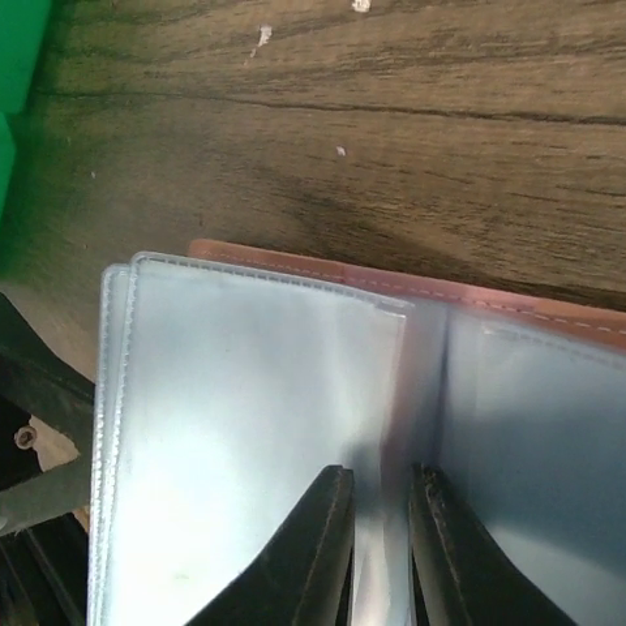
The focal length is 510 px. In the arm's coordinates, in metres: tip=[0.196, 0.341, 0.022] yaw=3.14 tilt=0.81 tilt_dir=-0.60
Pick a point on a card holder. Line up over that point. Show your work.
Card holder: pixel (247, 431)
Where the gripper would land: (384, 496)
Gap right in the picture ≈ -0.032 m
Gap up in the picture ≈ 0.009 m
Picture right, in the arm's axes = (cos(yaw), sin(yaw)) = (cos(3.14), sin(3.14)) = (-1.000, 0.002)
Picture up, in the arm's axes = (-sin(yaw), cos(yaw)) = (-0.002, -1.000)
Move = gap right * picture right + gap up * picture up = -0.032 * (-1.000, 0.002) + 0.009 * (-0.002, -1.000) = (0.032, -0.009) m
Goal = tip + move = (0.196, 0.341) + (0.032, -0.009) = (0.228, 0.332) m
Length of the move = sqrt(0.032^2 + (-0.009)^2) = 0.033 m
Lined up before moving (within 0.02 m)? 0.033 >= 0.02, so no
